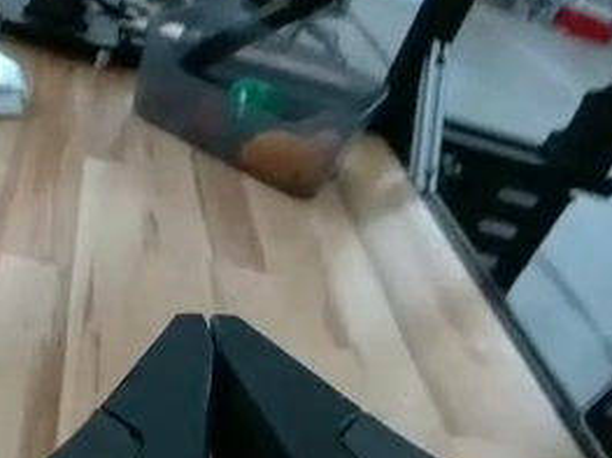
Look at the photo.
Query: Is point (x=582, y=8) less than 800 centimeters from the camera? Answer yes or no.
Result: Yes
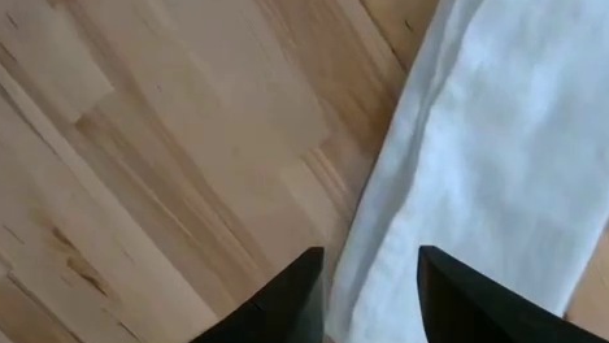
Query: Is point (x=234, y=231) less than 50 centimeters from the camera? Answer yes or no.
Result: Yes
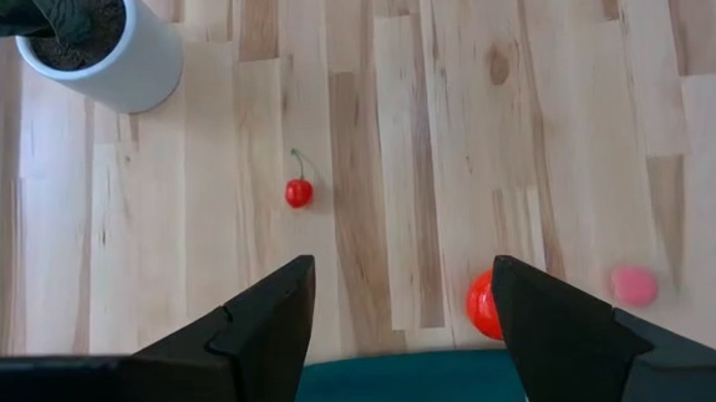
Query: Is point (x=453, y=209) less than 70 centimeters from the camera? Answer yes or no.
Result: Yes
